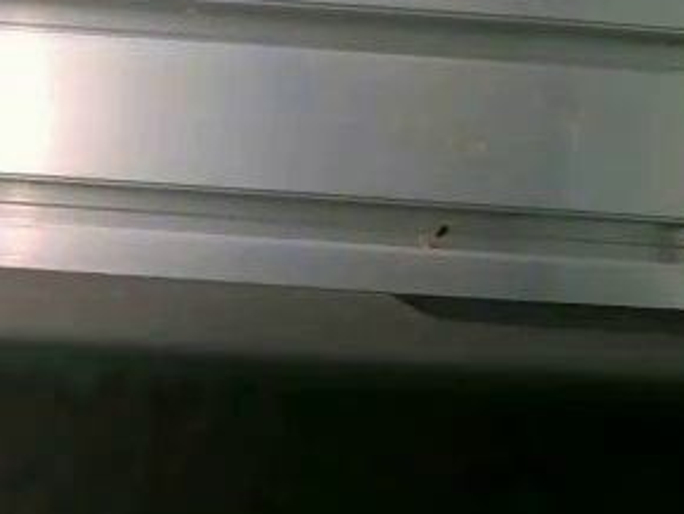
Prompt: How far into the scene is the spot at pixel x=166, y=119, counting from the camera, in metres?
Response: 0.20

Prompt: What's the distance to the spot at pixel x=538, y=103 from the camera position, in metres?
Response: 0.20

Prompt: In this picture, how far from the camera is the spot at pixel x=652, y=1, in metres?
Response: 0.19

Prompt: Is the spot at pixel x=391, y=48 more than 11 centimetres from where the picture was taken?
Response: Yes

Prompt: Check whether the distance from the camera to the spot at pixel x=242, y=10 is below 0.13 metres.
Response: No

